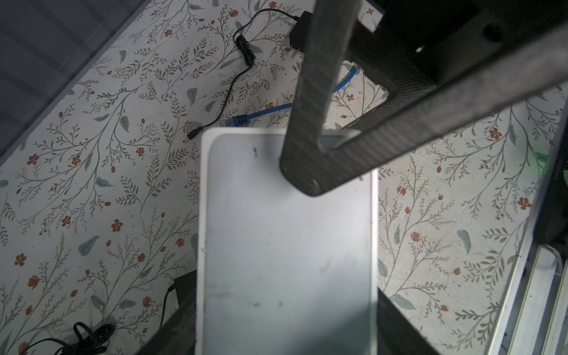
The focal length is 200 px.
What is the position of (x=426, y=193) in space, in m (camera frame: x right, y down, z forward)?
(0.191, 0.019, 0.268)

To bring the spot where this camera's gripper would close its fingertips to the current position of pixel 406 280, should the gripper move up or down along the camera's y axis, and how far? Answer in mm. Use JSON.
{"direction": "down", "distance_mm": 67}

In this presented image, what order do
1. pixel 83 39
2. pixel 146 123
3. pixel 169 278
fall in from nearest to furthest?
1. pixel 169 278
2. pixel 146 123
3. pixel 83 39

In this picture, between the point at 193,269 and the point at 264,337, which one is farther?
the point at 193,269

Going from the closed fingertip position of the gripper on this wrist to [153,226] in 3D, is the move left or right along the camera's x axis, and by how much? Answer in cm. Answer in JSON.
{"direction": "left", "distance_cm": 18.6}

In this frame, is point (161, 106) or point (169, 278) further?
point (161, 106)

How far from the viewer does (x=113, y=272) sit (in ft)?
0.893

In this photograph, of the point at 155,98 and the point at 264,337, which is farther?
the point at 155,98

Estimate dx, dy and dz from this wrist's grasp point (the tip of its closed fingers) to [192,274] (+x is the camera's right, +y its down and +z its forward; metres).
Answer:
(-0.109, 0.057, 0.145)

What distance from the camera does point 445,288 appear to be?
0.239 metres

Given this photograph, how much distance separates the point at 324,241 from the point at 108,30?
0.571 meters

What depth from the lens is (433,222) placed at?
25.8 centimetres

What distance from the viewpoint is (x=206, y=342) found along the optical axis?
0.247 ft

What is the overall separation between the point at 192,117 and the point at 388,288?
36.1 centimetres

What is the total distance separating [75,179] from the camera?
311 millimetres

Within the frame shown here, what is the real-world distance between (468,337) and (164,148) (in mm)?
459

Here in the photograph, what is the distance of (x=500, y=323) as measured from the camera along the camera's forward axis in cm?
22.6

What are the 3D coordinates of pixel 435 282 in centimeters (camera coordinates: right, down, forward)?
(18.4, 11.8, 24.1)

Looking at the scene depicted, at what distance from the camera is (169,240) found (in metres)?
0.277

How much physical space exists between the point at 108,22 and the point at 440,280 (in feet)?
2.257

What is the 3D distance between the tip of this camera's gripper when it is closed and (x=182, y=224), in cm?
23.6

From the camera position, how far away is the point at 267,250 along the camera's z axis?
77mm

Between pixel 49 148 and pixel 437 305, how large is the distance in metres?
0.606

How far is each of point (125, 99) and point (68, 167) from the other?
0.434 ft

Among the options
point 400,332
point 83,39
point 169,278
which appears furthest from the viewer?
point 83,39

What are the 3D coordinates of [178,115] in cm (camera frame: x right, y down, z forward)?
(-17.3, -9.5, 32.6)

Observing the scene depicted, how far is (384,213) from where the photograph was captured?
0.265m
